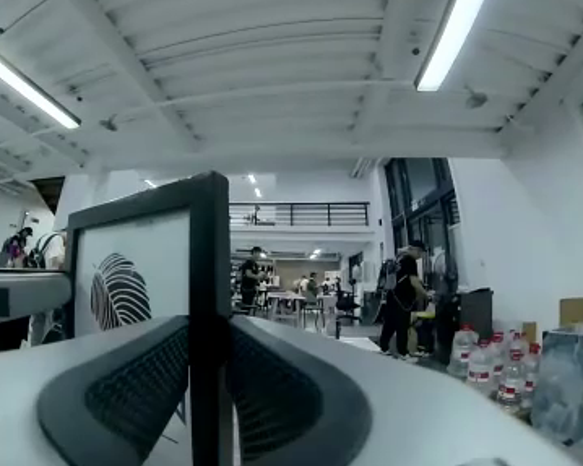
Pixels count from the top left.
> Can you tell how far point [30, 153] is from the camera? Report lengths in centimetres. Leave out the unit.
236.1
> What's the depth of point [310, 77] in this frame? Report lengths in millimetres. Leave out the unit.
1862
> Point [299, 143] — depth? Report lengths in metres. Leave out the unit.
2.666
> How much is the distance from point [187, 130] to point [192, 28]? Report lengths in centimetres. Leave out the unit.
131.0
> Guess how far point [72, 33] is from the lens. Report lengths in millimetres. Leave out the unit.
940
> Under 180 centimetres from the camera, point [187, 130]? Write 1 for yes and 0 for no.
0
